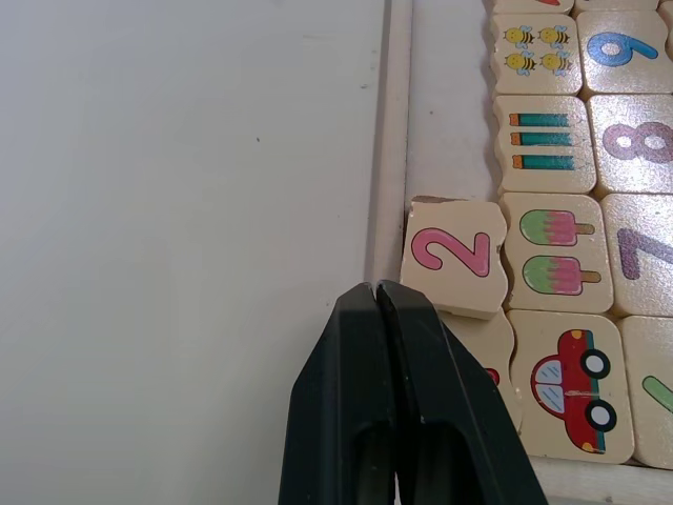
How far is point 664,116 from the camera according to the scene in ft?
0.411

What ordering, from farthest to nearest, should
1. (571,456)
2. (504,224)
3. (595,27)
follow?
(595,27) > (504,224) > (571,456)

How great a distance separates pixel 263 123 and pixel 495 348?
10.5cm

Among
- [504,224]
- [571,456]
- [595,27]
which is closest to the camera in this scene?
[571,456]

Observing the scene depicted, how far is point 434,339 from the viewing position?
0.240 ft

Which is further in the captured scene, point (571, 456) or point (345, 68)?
point (345, 68)

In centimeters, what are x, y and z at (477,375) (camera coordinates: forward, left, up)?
(6.8, -2.3, -2.0)

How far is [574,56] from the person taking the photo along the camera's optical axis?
138 mm

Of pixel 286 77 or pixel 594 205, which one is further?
pixel 286 77

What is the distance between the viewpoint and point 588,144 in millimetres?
125

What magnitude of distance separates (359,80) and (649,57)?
96 mm

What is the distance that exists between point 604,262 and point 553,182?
2.7cm

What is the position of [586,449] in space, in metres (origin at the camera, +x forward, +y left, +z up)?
(0.097, -0.059, -0.047)

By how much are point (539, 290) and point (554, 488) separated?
4.8cm

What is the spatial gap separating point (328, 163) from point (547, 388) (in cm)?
9.1

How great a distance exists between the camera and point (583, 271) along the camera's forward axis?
0.367ft

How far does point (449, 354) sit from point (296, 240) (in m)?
0.069

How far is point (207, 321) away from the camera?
0.122 m

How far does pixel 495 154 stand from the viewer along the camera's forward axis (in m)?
0.129

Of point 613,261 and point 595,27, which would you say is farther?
point 595,27

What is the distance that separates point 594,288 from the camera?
110mm

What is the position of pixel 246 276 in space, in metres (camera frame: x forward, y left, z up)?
(0.126, 0.027, -0.007)

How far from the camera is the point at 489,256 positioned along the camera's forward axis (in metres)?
0.115
